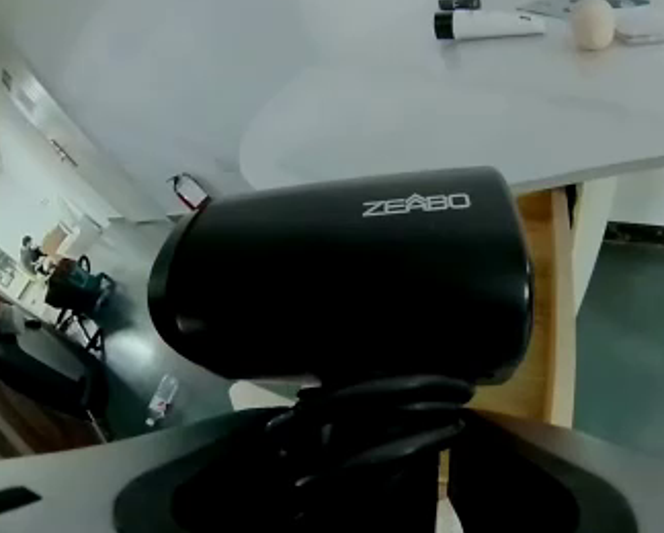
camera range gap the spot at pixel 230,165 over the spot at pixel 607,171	1.31 meters
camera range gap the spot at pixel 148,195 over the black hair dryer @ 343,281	2.21 meters
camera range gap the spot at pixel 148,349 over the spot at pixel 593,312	1.00 meters
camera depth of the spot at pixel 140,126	1.49 meters
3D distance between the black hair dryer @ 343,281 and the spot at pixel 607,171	0.16 meters
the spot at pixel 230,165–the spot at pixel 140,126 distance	0.63 meters
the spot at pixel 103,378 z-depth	1.70 meters
